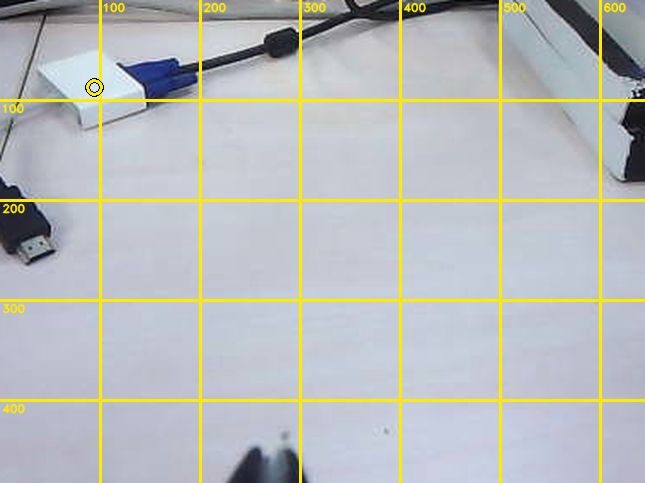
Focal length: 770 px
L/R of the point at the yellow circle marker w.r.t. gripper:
left
